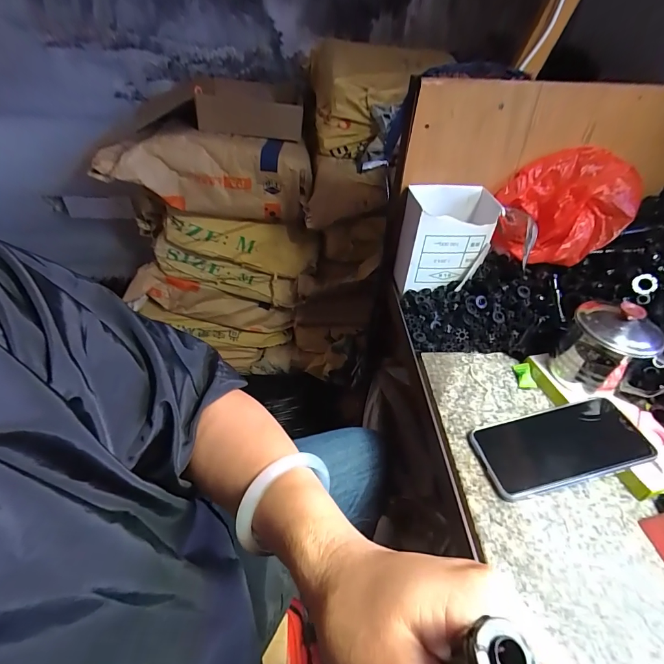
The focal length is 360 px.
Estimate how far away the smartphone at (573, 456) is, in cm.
36.1
